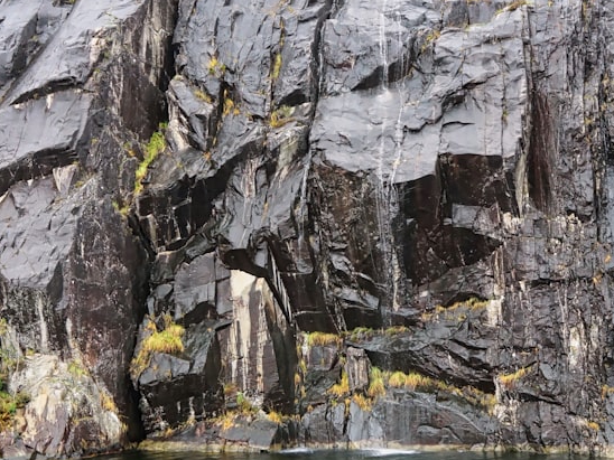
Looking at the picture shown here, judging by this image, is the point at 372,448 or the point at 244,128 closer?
the point at 372,448

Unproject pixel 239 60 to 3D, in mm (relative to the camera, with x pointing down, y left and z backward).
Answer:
(-7434, 2986, -31051)

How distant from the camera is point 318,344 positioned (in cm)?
2562

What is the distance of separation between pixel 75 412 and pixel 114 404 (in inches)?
67.5

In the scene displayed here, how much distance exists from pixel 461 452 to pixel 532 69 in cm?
1420

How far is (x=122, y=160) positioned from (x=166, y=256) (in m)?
4.55

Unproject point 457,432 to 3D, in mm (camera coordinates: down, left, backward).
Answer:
(6728, -4996, -23008)

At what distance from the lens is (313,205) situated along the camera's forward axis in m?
26.1

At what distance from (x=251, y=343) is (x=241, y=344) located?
0.39 m

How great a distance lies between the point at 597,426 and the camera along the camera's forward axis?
2161cm

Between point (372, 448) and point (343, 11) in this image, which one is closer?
point (372, 448)

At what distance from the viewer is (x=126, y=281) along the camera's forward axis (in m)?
27.0

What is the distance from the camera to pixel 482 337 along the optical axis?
23.9 m

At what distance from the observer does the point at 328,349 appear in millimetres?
25479

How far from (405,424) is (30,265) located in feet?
47.8

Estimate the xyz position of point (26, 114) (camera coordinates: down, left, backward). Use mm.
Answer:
(-4883, 11907, -29765)

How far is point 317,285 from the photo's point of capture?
84.6 ft

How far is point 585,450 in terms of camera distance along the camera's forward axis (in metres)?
21.5

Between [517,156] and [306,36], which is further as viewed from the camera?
[306,36]

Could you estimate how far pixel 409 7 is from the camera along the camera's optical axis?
29500 mm

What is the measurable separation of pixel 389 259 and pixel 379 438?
6.31m
